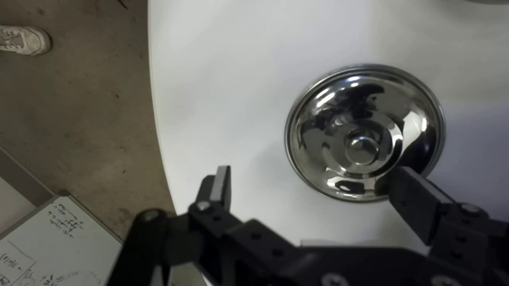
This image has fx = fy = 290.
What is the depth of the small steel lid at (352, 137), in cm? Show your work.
True size ≈ 9.9 cm
Opposite edges: (294, 169), (432, 94)
Size in the image = √((432 - 294)² + (169 - 94)²) = 157 px
Distance = focal length · true size / size in the image = 290 · 9.9 / 157 = 18.3 cm
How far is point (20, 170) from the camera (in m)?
1.421
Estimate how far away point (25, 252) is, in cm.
121.0
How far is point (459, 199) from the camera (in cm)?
19.5
